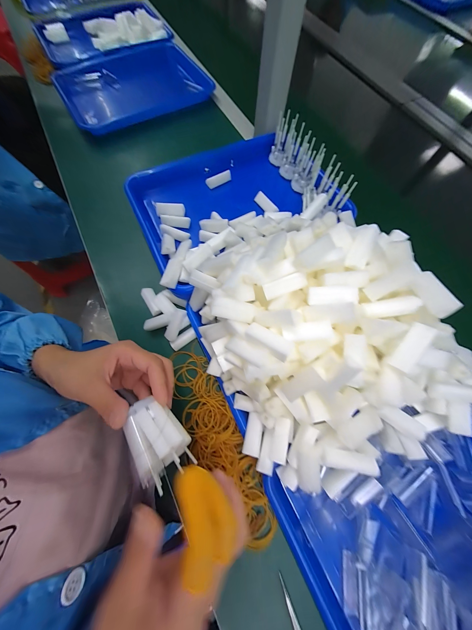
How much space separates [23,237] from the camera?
0.764 metres

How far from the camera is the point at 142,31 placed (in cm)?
59.0

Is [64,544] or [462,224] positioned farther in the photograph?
[462,224]

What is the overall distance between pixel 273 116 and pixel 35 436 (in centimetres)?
64.0

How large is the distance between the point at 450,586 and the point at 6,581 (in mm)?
422

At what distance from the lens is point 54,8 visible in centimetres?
73.4

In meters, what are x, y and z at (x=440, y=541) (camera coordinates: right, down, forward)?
(0.238, 0.263, 0.244)

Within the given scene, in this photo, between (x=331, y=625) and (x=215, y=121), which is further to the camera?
(x=215, y=121)

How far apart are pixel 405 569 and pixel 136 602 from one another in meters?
0.285

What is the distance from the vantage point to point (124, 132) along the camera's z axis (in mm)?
534

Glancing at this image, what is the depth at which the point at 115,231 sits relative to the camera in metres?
0.906

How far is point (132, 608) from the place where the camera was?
13.1cm

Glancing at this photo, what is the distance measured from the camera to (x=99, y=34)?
0.606 m

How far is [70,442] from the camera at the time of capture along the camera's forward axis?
221mm

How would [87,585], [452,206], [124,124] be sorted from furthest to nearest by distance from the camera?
[452,206] > [124,124] > [87,585]

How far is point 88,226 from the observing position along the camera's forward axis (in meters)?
0.851

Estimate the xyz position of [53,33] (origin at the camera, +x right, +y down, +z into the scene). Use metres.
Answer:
(-0.536, -0.829, 0.616)

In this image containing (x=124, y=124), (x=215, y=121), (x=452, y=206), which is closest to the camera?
(x=124, y=124)

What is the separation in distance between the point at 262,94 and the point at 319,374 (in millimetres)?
519

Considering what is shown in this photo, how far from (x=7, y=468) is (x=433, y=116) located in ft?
4.185

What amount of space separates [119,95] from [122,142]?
145mm

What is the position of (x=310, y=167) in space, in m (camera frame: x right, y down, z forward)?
(0.128, -0.253, 0.360)

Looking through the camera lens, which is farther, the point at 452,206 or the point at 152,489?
the point at 452,206
